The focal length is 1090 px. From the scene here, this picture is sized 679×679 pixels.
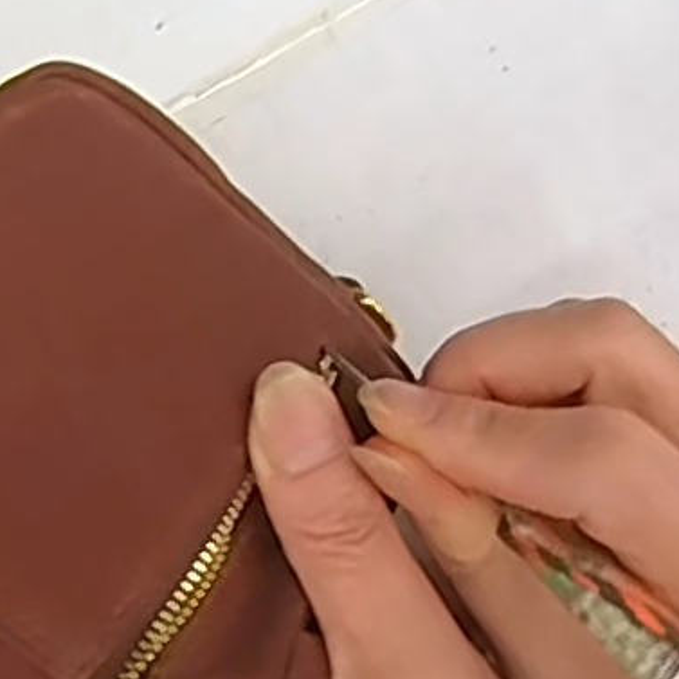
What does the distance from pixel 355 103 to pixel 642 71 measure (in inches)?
3.52

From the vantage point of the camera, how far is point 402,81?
0.322m

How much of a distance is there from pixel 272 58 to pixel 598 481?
0.602 feet

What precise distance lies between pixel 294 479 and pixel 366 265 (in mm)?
107

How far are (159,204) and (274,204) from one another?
0.099 meters

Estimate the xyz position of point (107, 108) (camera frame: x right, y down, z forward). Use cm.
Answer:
(-4.7, -4.6, 21.3)

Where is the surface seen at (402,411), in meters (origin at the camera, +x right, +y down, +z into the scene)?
(0.011, 0.013, 0.207)

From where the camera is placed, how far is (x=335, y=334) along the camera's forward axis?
226 millimetres

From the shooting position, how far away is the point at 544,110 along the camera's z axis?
322 millimetres

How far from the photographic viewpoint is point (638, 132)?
1.065 feet

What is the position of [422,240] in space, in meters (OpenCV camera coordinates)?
(0.023, -0.028, 0.307)

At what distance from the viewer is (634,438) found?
191mm

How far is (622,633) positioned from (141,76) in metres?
0.204

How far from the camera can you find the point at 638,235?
1.025 feet

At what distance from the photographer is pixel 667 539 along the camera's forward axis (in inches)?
7.55

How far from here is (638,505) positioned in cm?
19.0

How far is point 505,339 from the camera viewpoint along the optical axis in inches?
8.34
